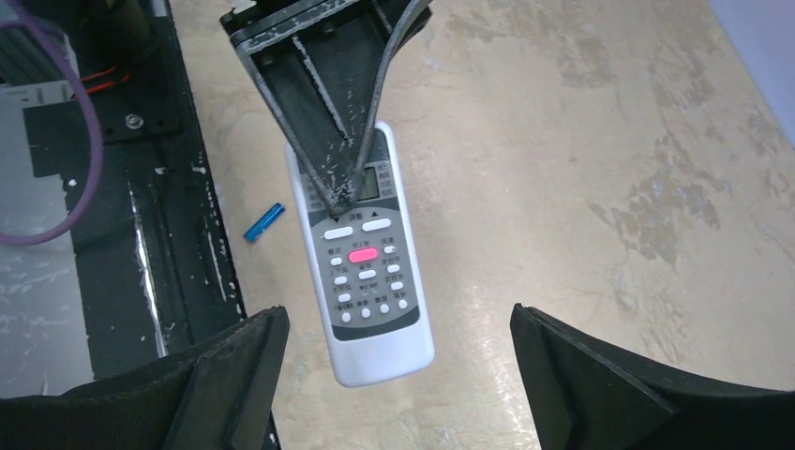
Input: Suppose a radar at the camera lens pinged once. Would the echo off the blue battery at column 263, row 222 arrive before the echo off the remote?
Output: No.
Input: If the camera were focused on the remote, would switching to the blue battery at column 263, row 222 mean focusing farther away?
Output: Yes.
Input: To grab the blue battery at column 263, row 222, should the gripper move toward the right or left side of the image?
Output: Left.
